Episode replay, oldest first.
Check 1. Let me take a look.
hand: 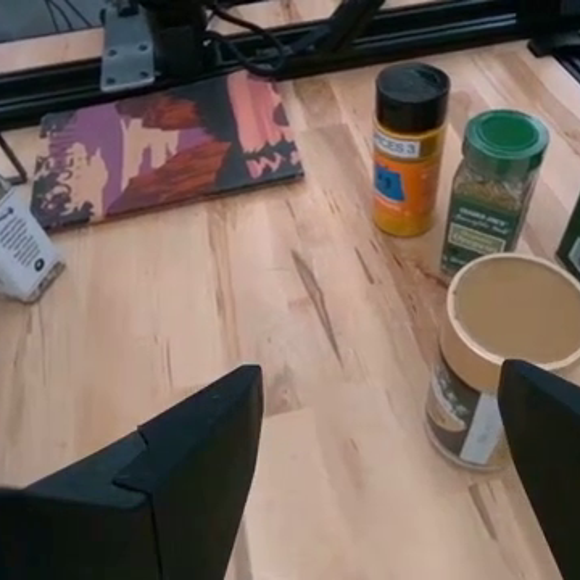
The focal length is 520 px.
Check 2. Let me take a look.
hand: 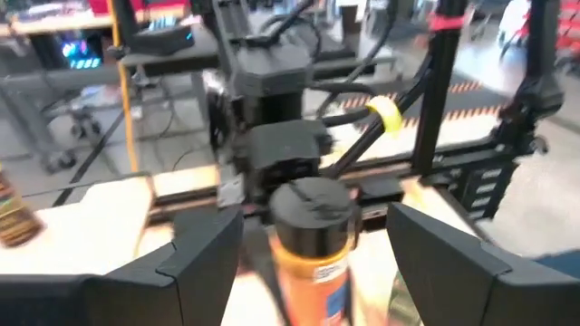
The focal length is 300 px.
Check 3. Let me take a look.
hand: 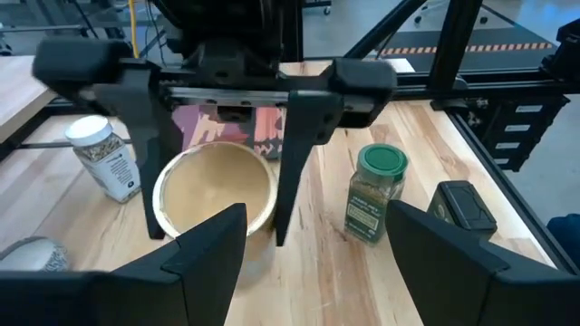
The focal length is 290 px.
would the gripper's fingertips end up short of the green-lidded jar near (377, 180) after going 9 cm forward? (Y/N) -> Y
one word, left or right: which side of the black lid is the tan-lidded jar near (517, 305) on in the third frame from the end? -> right
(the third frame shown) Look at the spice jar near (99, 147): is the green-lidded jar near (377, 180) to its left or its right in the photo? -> right
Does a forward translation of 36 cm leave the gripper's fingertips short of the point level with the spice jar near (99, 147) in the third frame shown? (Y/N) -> N
